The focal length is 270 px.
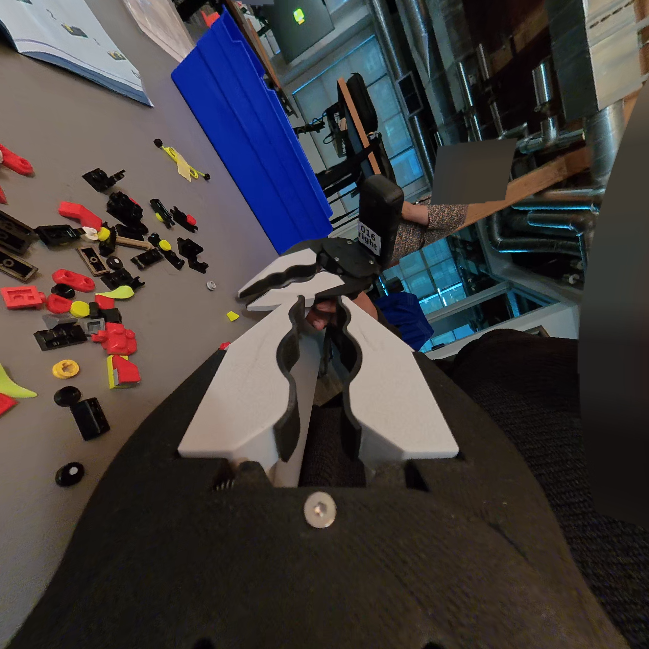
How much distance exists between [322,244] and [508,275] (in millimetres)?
4239

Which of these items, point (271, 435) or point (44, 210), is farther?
point (44, 210)

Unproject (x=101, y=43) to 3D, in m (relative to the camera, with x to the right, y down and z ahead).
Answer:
(-0.191, -0.241, 0.233)

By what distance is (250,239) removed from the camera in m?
0.37

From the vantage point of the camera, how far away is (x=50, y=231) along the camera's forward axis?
130 mm

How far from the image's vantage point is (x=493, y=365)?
308mm

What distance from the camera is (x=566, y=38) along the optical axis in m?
1.85

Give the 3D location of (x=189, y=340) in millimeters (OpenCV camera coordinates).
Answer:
(-94, 11, 189)

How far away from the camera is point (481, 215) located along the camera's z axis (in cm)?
256.6

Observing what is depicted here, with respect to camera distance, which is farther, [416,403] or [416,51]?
[416,51]

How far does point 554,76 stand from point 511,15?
1.30m

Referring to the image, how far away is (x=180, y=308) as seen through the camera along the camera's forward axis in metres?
0.19

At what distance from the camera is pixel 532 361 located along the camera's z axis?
28.9cm

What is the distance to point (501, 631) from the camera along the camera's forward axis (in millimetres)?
38

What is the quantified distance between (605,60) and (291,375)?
117.26 inches

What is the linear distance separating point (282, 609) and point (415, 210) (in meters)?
2.02

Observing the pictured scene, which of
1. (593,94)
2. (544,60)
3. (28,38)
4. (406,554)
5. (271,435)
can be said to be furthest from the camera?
(544,60)
